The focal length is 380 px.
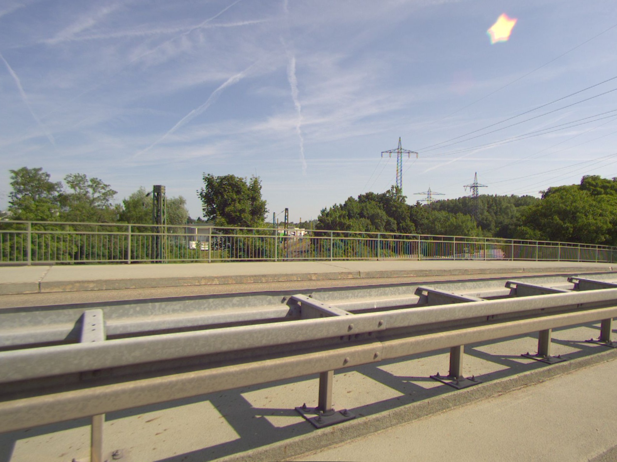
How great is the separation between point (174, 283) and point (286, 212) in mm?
38558

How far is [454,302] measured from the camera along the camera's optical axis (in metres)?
3.06

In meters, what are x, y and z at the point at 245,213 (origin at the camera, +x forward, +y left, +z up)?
(17.22, 2.86, 0.76)

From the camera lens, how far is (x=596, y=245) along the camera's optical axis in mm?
28795

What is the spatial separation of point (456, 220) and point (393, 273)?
71179mm

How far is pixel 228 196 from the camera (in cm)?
1790

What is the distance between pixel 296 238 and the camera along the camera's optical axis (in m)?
14.8

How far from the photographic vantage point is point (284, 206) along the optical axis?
47.8 m

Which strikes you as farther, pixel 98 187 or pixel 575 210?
pixel 98 187

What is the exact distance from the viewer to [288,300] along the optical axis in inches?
293

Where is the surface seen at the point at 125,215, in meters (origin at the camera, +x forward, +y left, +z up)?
(55.15, 26.40, 2.12)

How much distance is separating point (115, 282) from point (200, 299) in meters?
2.87

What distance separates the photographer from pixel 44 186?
49202mm

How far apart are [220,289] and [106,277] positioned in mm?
2683

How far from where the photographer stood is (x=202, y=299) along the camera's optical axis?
7.39 m

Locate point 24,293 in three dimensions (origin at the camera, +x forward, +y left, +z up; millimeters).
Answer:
(7819, 5761, -1230)

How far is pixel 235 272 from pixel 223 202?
8057mm

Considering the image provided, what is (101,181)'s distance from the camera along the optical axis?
5213 centimetres

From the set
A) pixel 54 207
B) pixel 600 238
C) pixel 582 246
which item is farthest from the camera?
pixel 54 207

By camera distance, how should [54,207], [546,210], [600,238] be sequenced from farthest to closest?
[54,207] > [546,210] > [600,238]

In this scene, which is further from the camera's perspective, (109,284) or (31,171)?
(31,171)

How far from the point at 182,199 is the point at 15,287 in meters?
70.4
